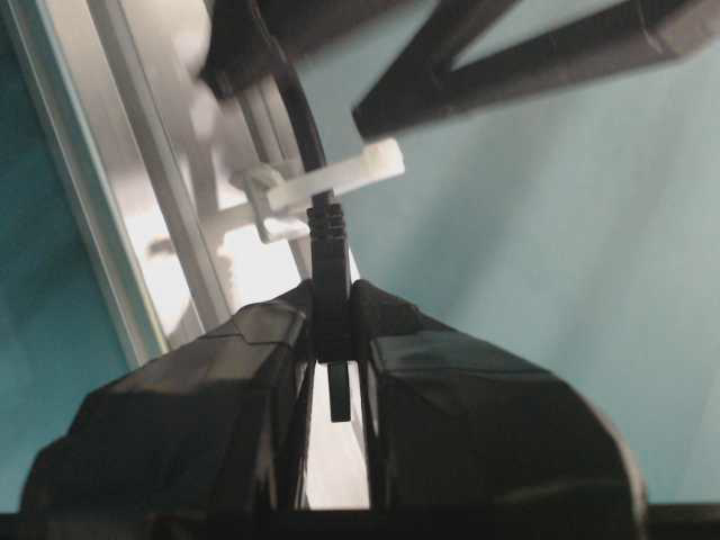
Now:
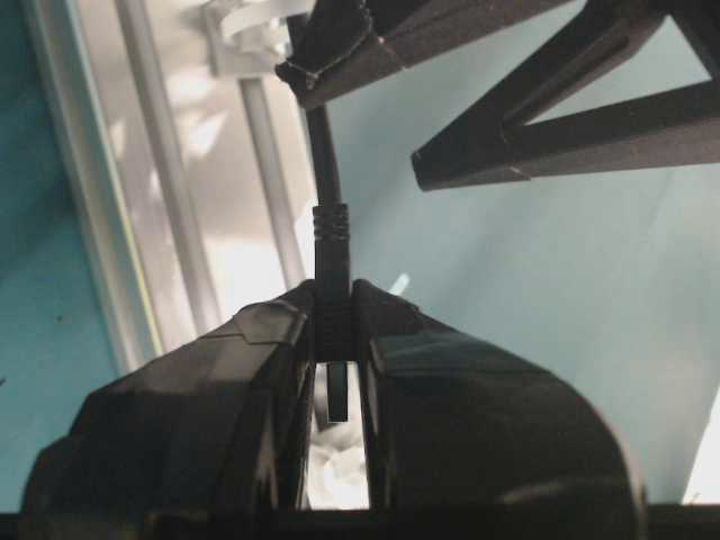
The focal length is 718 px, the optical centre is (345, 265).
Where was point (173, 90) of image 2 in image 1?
[221, 267]
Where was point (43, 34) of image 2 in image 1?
[85, 228]
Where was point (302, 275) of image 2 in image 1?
hidden
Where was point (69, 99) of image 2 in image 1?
[117, 292]
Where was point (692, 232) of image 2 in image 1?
out of view
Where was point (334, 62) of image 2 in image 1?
moved
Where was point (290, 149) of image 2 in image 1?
hidden
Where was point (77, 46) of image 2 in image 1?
[118, 243]
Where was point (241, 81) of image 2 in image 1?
[290, 240]
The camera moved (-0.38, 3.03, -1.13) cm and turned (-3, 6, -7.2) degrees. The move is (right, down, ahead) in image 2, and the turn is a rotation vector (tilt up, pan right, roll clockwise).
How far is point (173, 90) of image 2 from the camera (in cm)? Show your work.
Same point in image 1: (221, 267)
Lens distortion: small
Without the rotation = (221, 267) rotated by (3, -6, 7.2) degrees = (145, 208)
Disparity in y = 208 − 90 = 118 px
Pixels from centre = 208 − 265 = -57 px
Depth = (focal length × move down − pixels from centre × move ahead) / disparity = (718 × 3.03 − (-57) × (-1.13)) / 118 = (2175.54 − 64.41) / 118 = 2111.13 / 118 = 17.9 cm
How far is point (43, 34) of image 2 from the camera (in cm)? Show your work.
Same point in image 1: (85, 228)
Lens distortion: small
Without the rotation = (85, 228) rotated by (3, -6, 7.2) degrees = (4, 149)
Disparity in y = 149 − 34 = 115 px
Pixels from centre = 149 − 265 = -116 px
Depth = (focal length × move down − pixels from centre × move ahead) / disparity = (718 × 3.03 − (-116) × (-1.13)) / 115 = (2175.54 − 131.08) / 115 = 2044.46 / 115 = 17.8 cm
